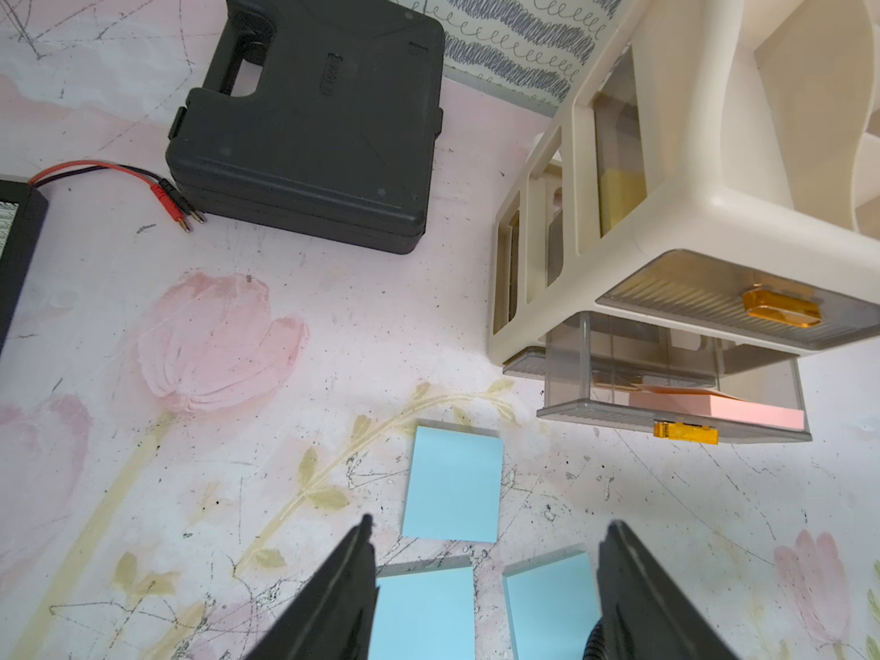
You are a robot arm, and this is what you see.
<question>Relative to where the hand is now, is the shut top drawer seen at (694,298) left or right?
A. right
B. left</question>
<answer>A. right</answer>
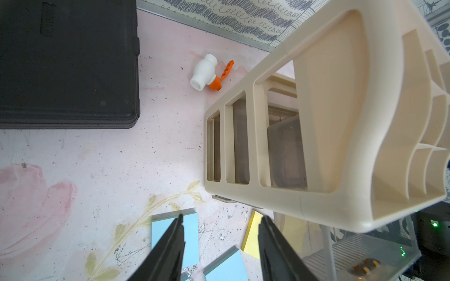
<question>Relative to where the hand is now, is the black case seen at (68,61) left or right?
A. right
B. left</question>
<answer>B. left</answer>
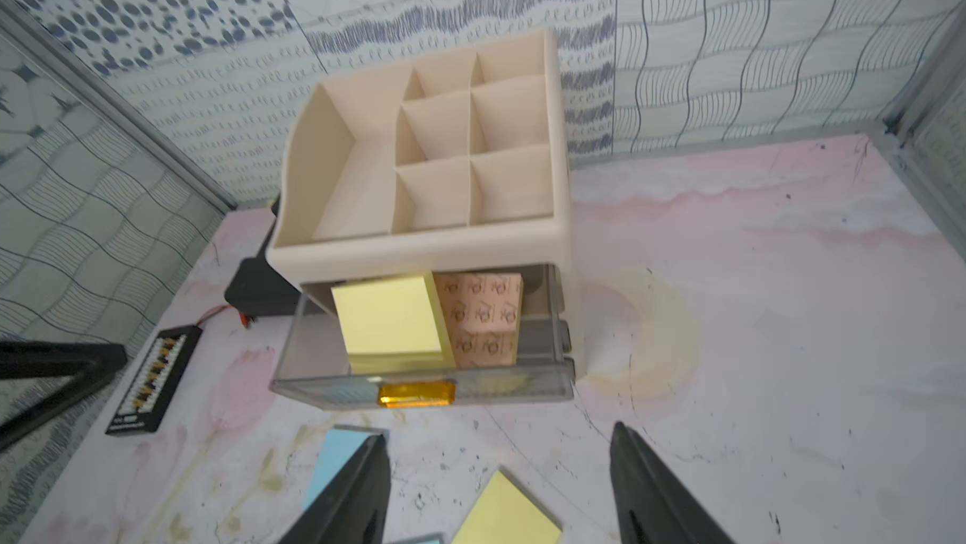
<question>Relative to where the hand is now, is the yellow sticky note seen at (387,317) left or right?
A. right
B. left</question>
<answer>B. left</answer>
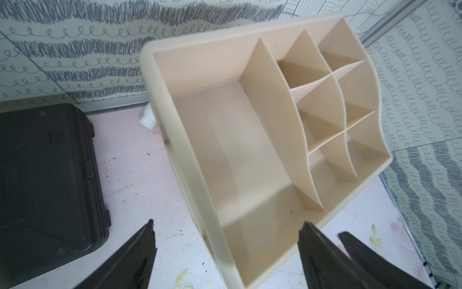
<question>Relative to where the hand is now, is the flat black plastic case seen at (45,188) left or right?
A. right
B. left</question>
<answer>B. left</answer>
